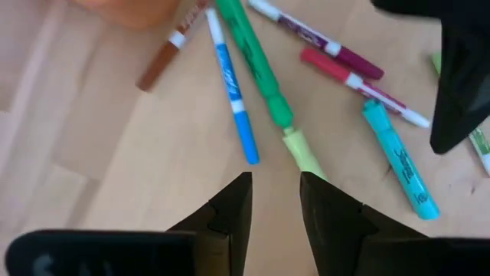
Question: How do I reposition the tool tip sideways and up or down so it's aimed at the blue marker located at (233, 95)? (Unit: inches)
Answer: 0.8 in left, 0.8 in up.

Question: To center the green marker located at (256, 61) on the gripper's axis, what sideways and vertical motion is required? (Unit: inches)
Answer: 0.1 in left, 1.8 in up.

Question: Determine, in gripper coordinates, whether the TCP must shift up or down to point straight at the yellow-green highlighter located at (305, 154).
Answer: Down.

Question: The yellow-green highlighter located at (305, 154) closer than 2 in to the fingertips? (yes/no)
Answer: No.

